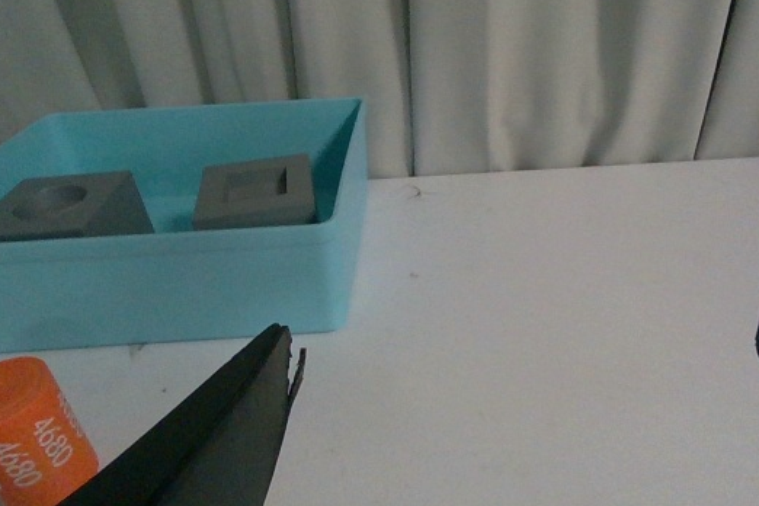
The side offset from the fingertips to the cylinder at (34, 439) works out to 22.7 cm left.
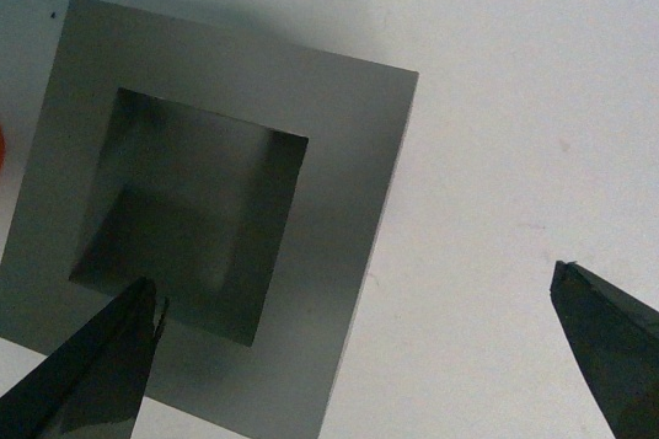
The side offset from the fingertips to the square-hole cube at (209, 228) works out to 3.1 cm left.
